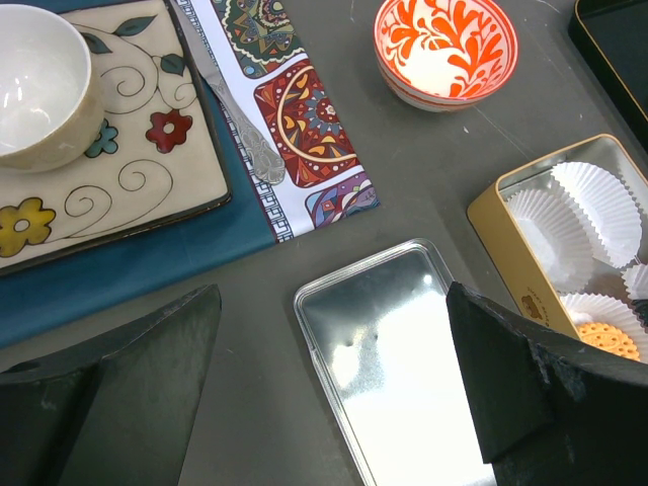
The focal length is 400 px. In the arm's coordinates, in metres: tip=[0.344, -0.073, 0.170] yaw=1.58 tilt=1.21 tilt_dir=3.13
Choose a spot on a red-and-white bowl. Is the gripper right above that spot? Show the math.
Red-and-white bowl: at (447, 53)
Spot straight below the gripper: (323, 336)
Offset right in the image ≈ 0.108 m
Offset up in the image ≈ 0.244 m
Image right, in the arm's axes = (cos(yaw), sin(yaw)) = (cos(1.58), sin(1.58)) = (-0.009, 1.000)
Image up, in the arm's axes = (-sin(yaw), cos(yaw)) = (-1.000, -0.009)
Move = offset right * image right + offset up * image up = 0.108 * (-0.009, 1.000) + 0.244 * (-1.000, -0.009) = (-0.245, 0.106) m
New position = tip + move = (0.344, -0.073) + (-0.245, 0.106) = (0.099, 0.033) m
Distance to move = sqrt((-0.245)^2 + 0.106^2) = 0.267 m
Lined up (within 0.02 m)? 0.267 >= 0.02, so no
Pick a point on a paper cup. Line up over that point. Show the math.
Paper cup: at (597, 191)
Spot straight below the gripper: (323, 336)
Offset right in the image ≈ 0.219 m
Offset up in the image ≈ 0.112 m
Image right, in the arm's axes = (cos(yaw), sin(yaw)) = (cos(1.58), sin(1.58)) = (-0.009, 1.000)
Image up, in the arm's axes = (-sin(yaw), cos(yaw)) = (-1.000, -0.009)
Move = offset right * image right + offset up * image up = 0.219 * (-0.009, 1.000) + 0.112 * (-1.000, -0.009) = (-0.114, 0.218) m
New position = tip + move = (0.344, -0.073) + (-0.114, 0.218) = (0.230, 0.145) m
Distance to move = sqrt((-0.114)^2 + 0.218^2) = 0.246 m
Already lined up (within 0.02 m)? 0.246 >= 0.02, so no
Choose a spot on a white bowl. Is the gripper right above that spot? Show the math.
White bowl: at (51, 90)
Spot straight below the gripper: (323, 336)
Offset right in the image ≈ -0.213 m
Offset up in the image ≈ 0.180 m
Image right, in the arm's axes = (cos(yaw), sin(yaw)) = (cos(1.58), sin(1.58)) = (-0.009, 1.000)
Image up, in the arm's axes = (-sin(yaw), cos(yaw)) = (-1.000, -0.009)
Move = offset right * image right + offset up * image up = -0.213 * (-0.009, 1.000) + 0.180 * (-1.000, -0.009) = (-0.178, -0.215) m
New position = tip + move = (0.344, -0.073) + (-0.178, -0.215) = (0.166, -0.288) m
Distance to move = sqrt((-0.178)^2 + (-0.215)^2) = 0.279 m
Lined up (within 0.02 m)? 0.279 >= 0.02, so no
